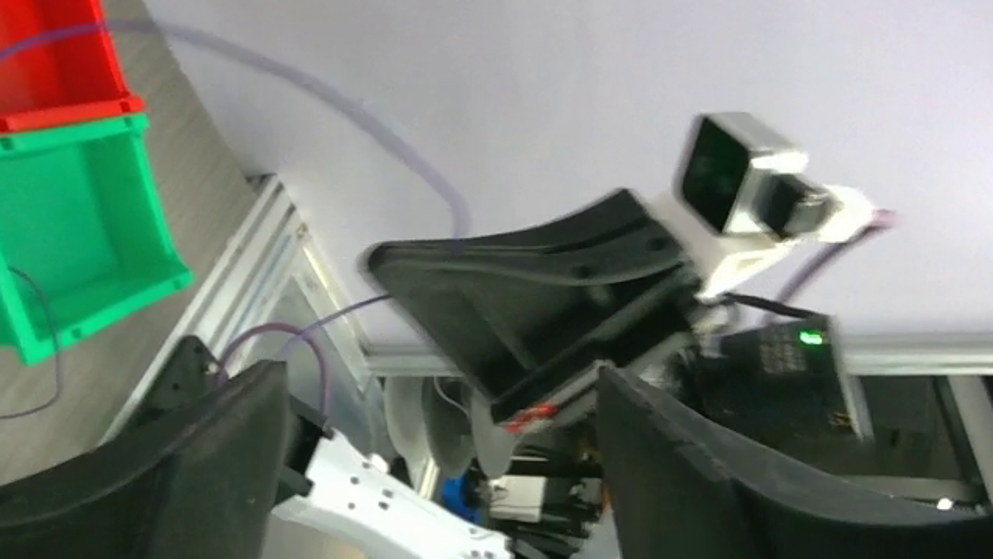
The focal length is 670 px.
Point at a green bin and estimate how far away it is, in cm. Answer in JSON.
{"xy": [35, 201], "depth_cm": 45.1}
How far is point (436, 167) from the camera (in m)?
0.67
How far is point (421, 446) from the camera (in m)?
0.96
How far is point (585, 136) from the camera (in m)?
0.60
